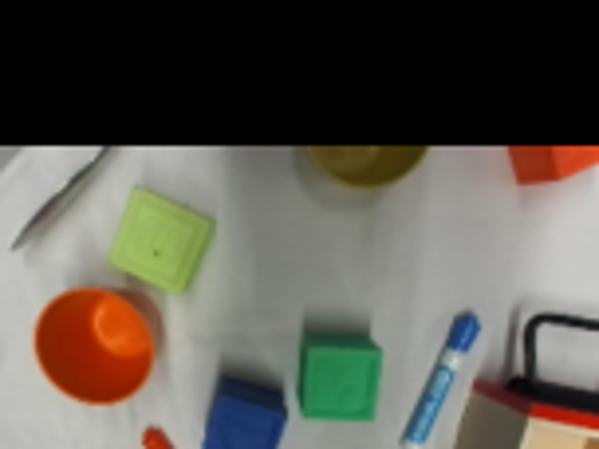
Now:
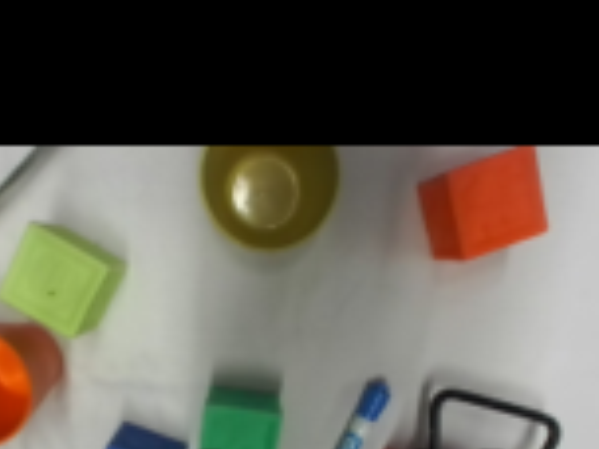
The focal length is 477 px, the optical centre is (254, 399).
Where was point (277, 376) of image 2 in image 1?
[366, 318]
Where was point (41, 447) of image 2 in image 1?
[145, 405]
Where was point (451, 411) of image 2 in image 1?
[546, 334]
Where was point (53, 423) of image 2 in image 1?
[155, 382]
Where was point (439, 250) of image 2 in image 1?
[524, 175]
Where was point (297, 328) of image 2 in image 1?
[385, 268]
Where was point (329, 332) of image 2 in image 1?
[416, 269]
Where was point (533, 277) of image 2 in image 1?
out of view
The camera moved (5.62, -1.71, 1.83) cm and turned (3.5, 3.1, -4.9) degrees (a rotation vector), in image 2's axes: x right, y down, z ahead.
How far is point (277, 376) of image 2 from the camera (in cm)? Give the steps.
Match in image 1: (366, 318)
Lens distortion: small
With the camera's turn undone = (366, 318) rotated by (-3.5, -3.1, 4.9) degrees = (343, 357)
Shift in x = 343 - 277 = 66 px
Pixels from centre = 343 - 254 = 89 px
Depth = (focal length × move right - pixels from centre × move ahead) / shift = (477 × 5.62 - 89 × 1.83) / 66 = (2680.74 - 162.87) / 66 = 2517.87 / 66 = 38.1 cm
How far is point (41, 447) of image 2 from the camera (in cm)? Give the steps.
Match in image 1: (145, 405)
Lens distortion: small
With the camera's turn undone = (145, 405) rotated by (-3.5, -3.1, 4.9) degrees = (116, 424)
Shift in x = 116 - 41 = 75 px
Pixels from centre = 116 - 254 = -138 px
Depth = (focal length × move right - pixels from centre × move ahead) / shift = (477 × 5.62 - (-138) × 1.83) / 75 = (2680.74 - (-252.54)) / 75 = 2933.28 / 75 = 39.1 cm
